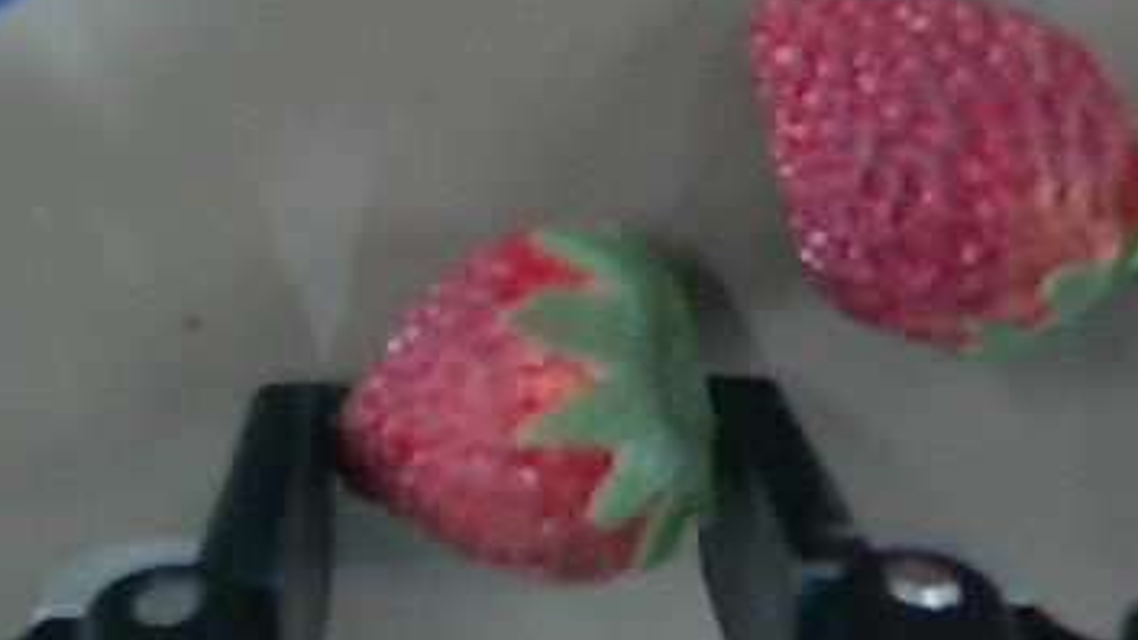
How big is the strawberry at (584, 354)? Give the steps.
Actual span ~ 3.2 cm
Endpoints: (466, 552), (649, 247)
Apparent span = sqrt((649 - 466)**2 + (552 - 247)**2) = 356 px
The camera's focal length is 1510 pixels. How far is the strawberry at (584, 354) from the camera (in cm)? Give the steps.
Depth = focal length * actual span / apparent span = 1510 * 3.2 / 356 = 13.6 cm
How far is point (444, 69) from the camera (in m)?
0.142
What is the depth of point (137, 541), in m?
0.151
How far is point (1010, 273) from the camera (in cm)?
12.6
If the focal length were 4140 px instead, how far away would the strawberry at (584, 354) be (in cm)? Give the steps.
Depth = focal length * actual span / apparent span = 4140 * 3.2 / 356 = 37.2 cm
